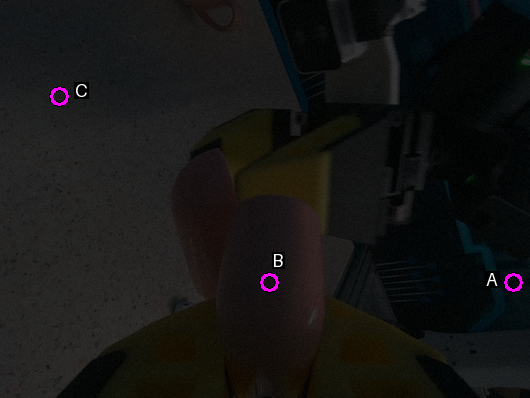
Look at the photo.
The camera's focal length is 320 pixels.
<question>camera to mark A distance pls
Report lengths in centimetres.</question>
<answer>66.1 cm</answer>
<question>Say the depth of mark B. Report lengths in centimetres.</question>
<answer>5.4 cm</answer>
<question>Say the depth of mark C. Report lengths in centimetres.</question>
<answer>26.4 cm</answer>
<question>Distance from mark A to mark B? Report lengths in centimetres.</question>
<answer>81.2 cm</answer>
